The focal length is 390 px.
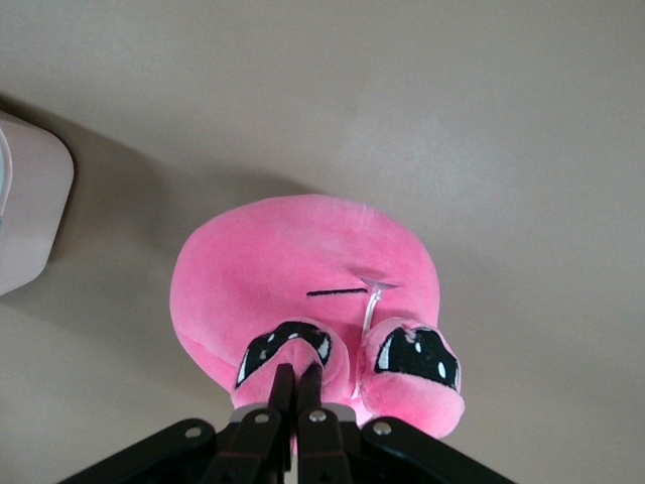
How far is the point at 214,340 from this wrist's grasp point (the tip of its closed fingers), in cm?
7.0

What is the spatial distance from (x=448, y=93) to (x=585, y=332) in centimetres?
34.0

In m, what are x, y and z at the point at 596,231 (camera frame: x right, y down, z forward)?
(0.321, -0.014, 0.457)

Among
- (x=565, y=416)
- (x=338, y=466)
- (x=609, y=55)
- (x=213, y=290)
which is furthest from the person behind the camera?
(x=565, y=416)

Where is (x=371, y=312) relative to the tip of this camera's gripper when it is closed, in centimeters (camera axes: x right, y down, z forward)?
(3.4, -2.6, 3.1)

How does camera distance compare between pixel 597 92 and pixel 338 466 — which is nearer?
pixel 338 466

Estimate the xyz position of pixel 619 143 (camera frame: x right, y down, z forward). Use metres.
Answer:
(0.331, -0.112, 0.435)

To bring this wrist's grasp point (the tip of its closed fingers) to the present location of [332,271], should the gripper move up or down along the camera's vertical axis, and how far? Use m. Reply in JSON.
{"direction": "up", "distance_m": 0.045}

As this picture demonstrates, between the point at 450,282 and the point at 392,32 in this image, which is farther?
the point at 450,282

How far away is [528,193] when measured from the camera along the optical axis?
1.478ft

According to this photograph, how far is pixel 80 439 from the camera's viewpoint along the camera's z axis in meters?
0.547

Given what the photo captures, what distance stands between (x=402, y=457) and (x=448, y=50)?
17.07 inches

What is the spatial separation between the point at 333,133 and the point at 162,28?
0.724 feet

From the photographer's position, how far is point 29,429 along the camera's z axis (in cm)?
54.7

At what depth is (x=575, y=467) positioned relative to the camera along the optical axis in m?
0.526

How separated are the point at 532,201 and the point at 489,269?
0.308ft

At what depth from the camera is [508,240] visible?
464 mm

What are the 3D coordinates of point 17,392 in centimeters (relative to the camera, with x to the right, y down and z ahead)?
(-42.5, 20.6, 53.5)

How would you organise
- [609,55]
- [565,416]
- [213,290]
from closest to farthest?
1. [213,290]
2. [609,55]
3. [565,416]

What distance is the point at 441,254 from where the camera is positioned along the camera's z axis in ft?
1.545

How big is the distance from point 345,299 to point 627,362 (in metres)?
0.489

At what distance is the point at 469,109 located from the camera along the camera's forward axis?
1.423ft

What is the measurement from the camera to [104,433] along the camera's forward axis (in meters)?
0.544

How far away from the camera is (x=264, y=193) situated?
46.3 centimetres

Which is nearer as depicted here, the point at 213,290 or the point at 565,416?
the point at 213,290

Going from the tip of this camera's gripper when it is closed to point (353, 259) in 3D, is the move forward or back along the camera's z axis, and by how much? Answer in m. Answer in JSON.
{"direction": "forward", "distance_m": 0.044}

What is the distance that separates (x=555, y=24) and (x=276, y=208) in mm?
382
